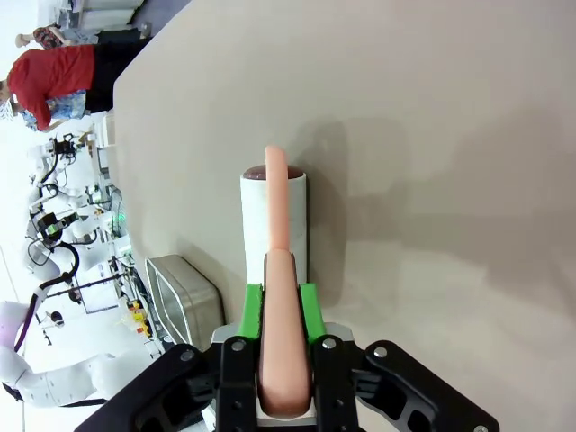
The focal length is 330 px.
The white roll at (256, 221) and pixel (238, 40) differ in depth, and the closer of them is the white roll at (256, 221).
